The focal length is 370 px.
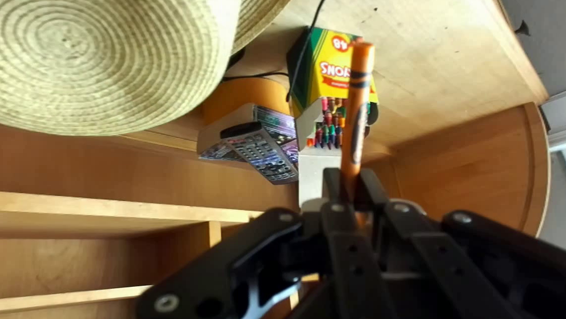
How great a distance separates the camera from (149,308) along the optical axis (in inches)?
3.25

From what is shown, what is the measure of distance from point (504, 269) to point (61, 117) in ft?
0.76

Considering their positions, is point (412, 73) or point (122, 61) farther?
point (412, 73)

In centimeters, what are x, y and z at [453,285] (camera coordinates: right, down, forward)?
(3.9, 2.9, 8.5)

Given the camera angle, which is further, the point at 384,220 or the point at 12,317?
the point at 12,317

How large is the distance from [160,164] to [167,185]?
0.123 feet

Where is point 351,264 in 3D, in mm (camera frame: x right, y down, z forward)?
(17, 26, 93)

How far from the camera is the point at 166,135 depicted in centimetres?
57.5

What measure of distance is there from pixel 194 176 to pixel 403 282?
0.60 metres

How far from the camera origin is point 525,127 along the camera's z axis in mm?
642

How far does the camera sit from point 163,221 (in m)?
0.44

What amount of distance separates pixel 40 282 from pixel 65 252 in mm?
44

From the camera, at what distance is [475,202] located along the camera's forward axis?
2.195 ft

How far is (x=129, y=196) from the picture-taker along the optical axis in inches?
22.11

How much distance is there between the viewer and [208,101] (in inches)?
18.81

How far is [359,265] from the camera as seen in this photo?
92 millimetres

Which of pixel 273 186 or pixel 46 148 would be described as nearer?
pixel 46 148
